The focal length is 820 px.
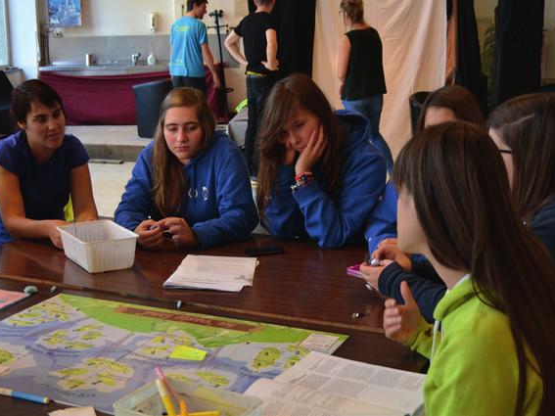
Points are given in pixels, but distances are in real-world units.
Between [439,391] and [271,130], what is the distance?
1573mm

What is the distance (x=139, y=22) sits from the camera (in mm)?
9697

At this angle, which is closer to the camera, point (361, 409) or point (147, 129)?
point (361, 409)

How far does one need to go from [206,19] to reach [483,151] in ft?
27.8

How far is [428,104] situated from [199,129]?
822mm

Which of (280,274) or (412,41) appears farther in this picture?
(412,41)

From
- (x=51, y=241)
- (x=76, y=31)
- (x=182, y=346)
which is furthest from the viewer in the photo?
(x=76, y=31)

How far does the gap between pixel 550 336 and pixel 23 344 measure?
3.47 ft

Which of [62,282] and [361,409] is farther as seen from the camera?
[62,282]

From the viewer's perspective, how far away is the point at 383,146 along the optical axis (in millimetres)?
4634

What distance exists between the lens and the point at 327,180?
269 cm

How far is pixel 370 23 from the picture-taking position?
6651 mm

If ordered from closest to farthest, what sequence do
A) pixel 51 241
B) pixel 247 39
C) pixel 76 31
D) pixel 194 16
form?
pixel 51 241
pixel 247 39
pixel 194 16
pixel 76 31

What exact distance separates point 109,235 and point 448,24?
4.92 meters

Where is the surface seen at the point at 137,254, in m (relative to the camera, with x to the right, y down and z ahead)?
(-0.42, 0.14, 2.44)

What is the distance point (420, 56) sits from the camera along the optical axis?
6710mm

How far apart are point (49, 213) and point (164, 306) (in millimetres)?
1164

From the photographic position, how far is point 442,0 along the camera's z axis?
258 inches

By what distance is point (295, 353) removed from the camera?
1.68 metres

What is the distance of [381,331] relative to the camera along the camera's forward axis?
1.82m

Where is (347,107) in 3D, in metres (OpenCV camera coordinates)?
(0.52, -0.76, 6.21)

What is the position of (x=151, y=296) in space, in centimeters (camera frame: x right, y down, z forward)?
(-32, 22, 204)

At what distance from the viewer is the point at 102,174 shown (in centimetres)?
712
